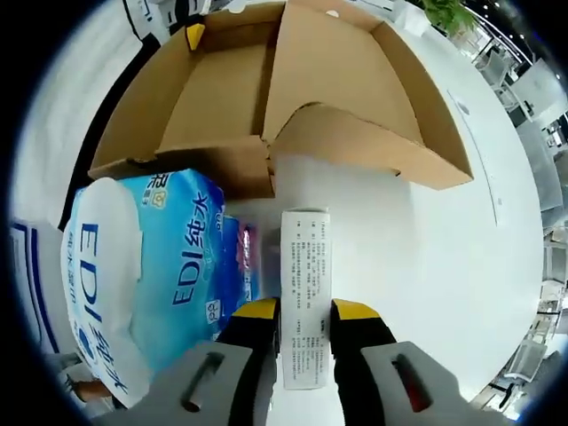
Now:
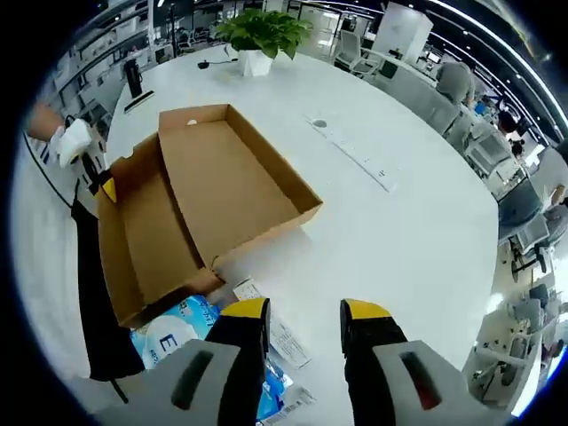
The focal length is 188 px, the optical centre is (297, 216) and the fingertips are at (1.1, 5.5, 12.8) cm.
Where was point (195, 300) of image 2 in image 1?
[194, 185]
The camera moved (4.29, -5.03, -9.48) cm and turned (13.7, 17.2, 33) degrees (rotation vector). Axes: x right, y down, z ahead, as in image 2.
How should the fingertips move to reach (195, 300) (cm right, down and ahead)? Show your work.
Same point in image 1: (194, 185)
Lens distortion: too large to triangulate
Depth by eye: about 14.2 cm
Right of the camera: about -9.4 cm
Down from the camera: about 7.7 cm
Offset = (right, down, depth) - fingertips = (-9.4, 7.7, 14.2) - (1.1, 5.5, 12.8) = (-10.5, 2.2, 1.4) cm
Between the fingers? no
